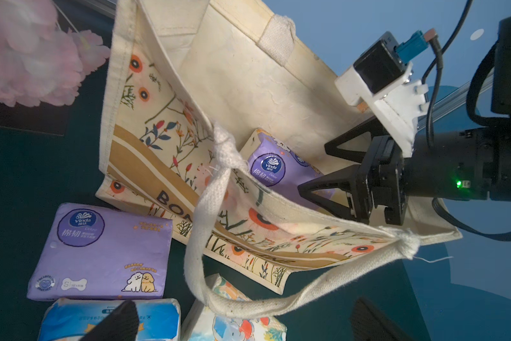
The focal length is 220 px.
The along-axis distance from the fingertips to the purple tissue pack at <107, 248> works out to 12.3 centimeters.
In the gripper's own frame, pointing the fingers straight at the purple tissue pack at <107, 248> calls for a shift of 16.3 centimeters to the left and 10.1 centimeters down.
